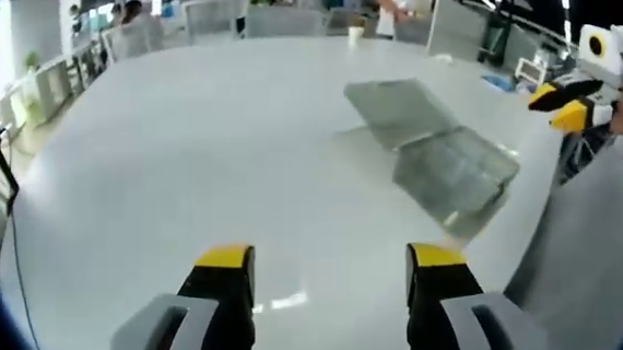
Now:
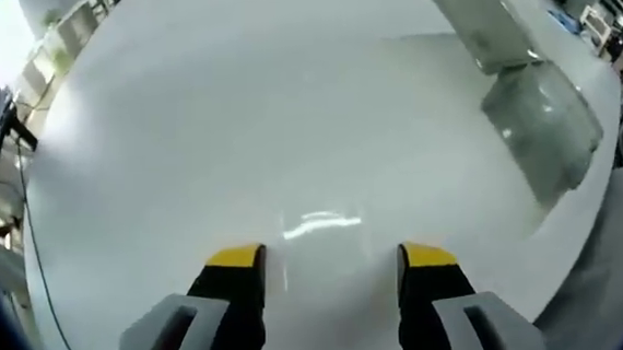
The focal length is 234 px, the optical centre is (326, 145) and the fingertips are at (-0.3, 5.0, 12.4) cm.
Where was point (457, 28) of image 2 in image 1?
[369, 123]
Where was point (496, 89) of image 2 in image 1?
[403, 163]
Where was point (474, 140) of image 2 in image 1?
[392, 209]
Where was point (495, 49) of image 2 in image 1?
[406, 132]
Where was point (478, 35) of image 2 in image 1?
[390, 124]
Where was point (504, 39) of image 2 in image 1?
[417, 122]
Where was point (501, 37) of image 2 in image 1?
[414, 121]
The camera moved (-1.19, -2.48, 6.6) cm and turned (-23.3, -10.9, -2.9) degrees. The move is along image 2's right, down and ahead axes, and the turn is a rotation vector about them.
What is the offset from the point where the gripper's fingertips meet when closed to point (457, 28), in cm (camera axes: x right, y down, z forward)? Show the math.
In image 1: (369, 123)
Lens distortion: too large to triangulate
Depth by eye ≈ 16.6 cm
Right of the camera ≈ 11.8 cm
Down from the camera ≈ -10.5 cm
Offset = (right, down, depth) - fingertips = (11.8, -10.5, 16.6) - (-0.3, 5.0, 12.4) = (12.1, -15.5, 4.2) cm
Between the fingers? no
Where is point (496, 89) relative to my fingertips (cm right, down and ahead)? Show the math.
In image 1: (403, 163)
Lens distortion: too large to triangulate
Depth by eye ≈ 15.5 cm
Right of the camera ≈ 14.5 cm
Down from the camera ≈ -4.8 cm
Offset = (right, down, depth) - fingertips = (14.5, -4.8, 15.5) - (-0.3, 5.0, 12.4) = (14.8, -9.8, 3.1) cm
Between the fingers? no
